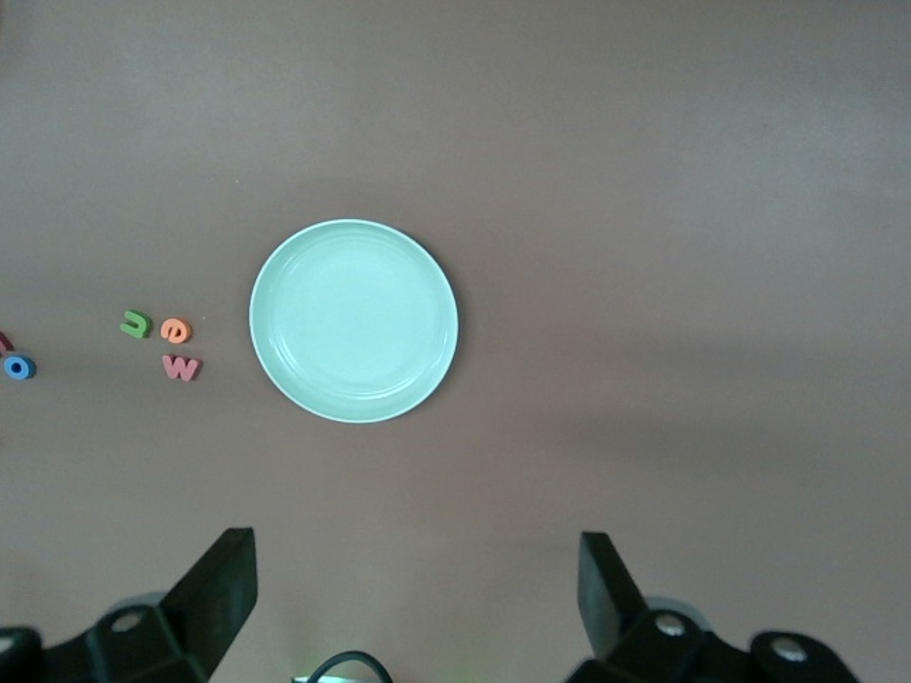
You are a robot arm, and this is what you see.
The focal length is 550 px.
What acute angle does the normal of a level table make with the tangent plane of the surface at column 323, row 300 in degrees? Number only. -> 88
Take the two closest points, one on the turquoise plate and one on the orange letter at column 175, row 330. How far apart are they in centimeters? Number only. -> 7.1
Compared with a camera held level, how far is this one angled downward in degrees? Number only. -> 76
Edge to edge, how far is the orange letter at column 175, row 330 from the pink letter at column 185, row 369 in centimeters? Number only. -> 1.6
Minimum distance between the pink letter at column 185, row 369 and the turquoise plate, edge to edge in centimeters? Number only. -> 7.1
